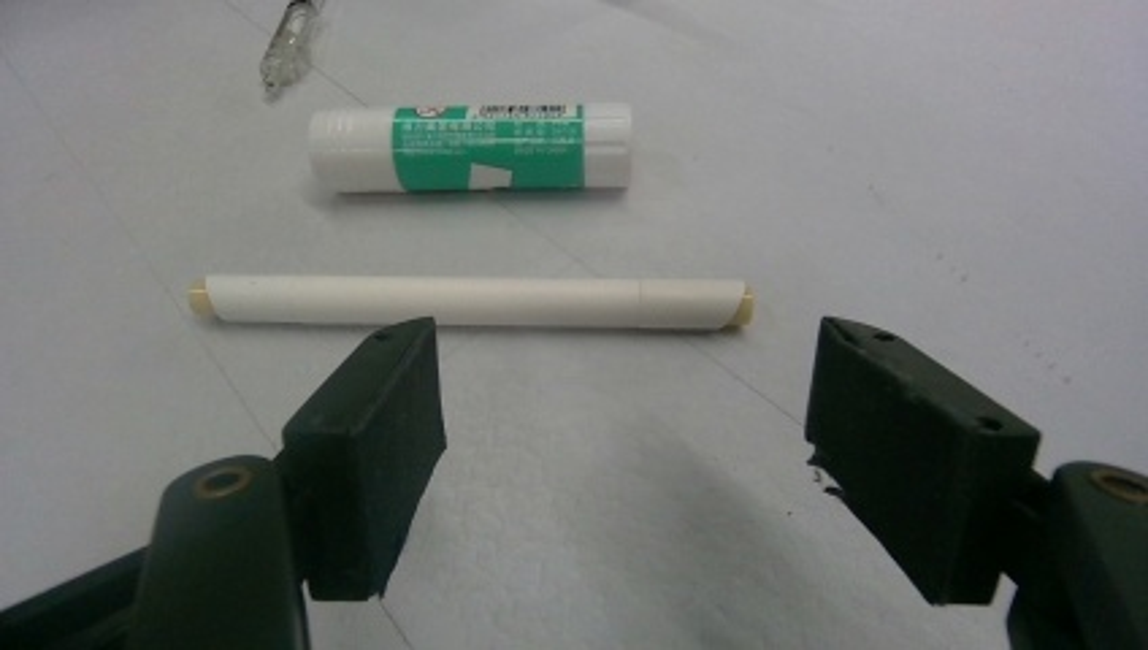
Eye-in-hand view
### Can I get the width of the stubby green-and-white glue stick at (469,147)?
0.024 meters

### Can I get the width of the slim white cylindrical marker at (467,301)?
0.012 meters

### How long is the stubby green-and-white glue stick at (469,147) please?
0.096 meters

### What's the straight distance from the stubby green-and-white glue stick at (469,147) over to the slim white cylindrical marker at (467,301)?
0.051 meters

